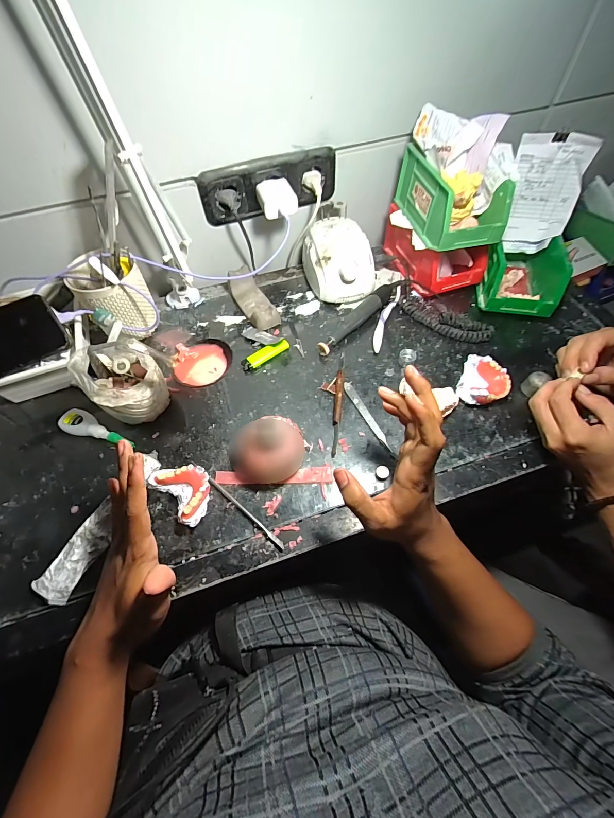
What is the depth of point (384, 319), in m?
0.56
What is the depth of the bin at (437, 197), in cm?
52.4
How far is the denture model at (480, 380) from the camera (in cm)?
48.3
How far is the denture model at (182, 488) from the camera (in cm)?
41.1
